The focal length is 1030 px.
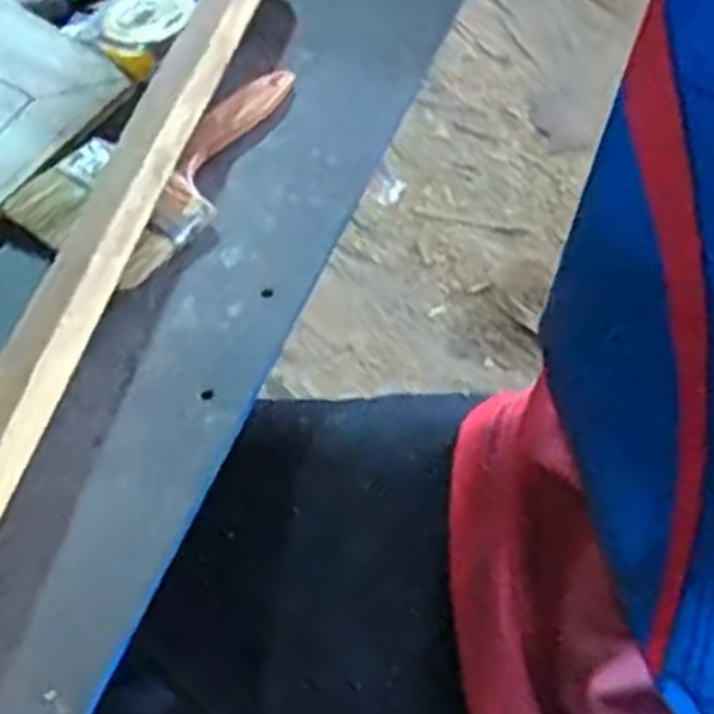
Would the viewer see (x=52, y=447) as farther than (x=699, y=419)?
Yes

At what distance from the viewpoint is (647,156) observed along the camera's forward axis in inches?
12.41

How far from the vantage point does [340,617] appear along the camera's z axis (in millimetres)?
492

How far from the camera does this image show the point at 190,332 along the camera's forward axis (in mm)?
495

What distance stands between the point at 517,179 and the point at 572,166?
107 mm

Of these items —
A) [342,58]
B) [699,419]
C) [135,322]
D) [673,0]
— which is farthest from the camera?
[342,58]

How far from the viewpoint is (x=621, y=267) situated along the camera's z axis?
0.338 m

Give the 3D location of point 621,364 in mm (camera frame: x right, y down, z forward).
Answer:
(86, 3, 347)

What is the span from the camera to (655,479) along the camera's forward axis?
13.41 inches

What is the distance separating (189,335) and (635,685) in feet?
0.840

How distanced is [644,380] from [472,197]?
1.355 meters

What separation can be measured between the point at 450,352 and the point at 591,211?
1.177 m

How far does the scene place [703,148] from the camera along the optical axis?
30.2 centimetres

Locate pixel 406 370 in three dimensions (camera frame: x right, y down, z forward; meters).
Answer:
(0.070, 0.019, 1.493)

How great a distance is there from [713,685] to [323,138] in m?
0.382

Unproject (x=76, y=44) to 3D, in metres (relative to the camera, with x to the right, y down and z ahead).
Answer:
(-0.162, -0.181, 0.590)

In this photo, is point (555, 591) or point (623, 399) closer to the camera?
point (623, 399)

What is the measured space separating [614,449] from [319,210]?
9.94 inches

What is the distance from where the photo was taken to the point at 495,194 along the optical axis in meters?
1.683

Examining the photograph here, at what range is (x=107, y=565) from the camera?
41.7cm

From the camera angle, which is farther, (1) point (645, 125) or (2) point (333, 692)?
(2) point (333, 692)

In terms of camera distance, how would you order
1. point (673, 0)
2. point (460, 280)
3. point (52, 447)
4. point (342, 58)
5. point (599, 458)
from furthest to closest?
point (460, 280) > point (342, 58) > point (52, 447) > point (599, 458) > point (673, 0)

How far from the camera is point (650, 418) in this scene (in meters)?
0.340
